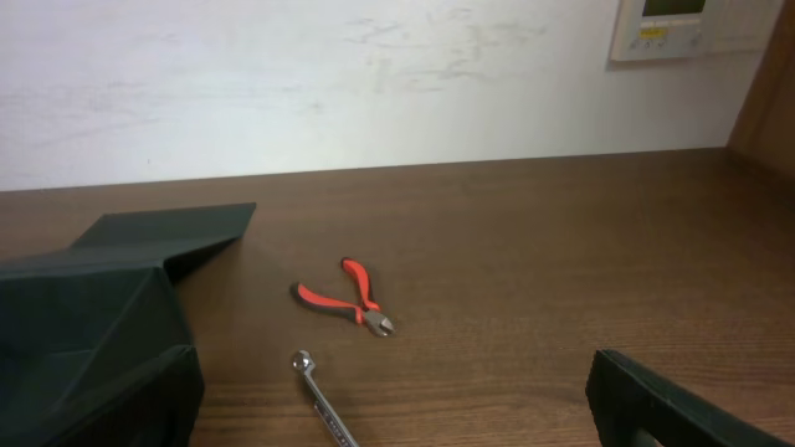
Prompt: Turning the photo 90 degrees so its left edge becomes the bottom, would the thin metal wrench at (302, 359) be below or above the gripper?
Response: Below.

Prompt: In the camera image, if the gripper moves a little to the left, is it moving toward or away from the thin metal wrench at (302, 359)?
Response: Toward.

